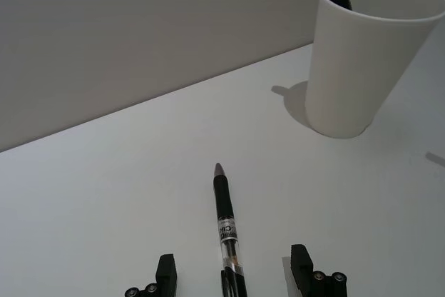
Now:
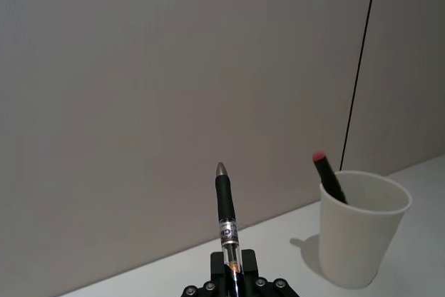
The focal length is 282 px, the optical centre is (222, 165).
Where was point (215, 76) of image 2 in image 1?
out of view
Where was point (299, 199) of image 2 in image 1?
[287, 40]
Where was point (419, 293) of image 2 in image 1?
[416, 141]
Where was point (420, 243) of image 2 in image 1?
[425, 89]
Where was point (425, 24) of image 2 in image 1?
out of view
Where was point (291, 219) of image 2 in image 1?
[275, 65]
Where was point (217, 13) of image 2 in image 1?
out of view
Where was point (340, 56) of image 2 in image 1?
out of view
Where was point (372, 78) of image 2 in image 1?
out of view
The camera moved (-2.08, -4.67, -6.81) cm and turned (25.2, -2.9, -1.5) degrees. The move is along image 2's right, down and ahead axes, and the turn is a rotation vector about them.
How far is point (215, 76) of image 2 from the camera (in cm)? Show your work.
Same point in image 1: out of view, so can't triangulate
Estimated depth: about 32.4 cm
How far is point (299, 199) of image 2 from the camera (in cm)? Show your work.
Same point in image 1: (287, 40)
Lens distortion: small
With the camera's turn undone = (287, 40) rotated by (-25.2, 2.9, 1.5) degrees = (298, 172)
Parallax in y = 172 - 199 = -27 px
Pixels from centre = 172 - 165 = 7 px
Depth = (focal length * move down - pixels from centre * move ahead) / parallax = (282 * (-4.67) - 7 * (-6.81)) / (-27) = (-1316.94 - (-47.67)) / (-27) = -1269.27 / (-27) = 47.0 cm
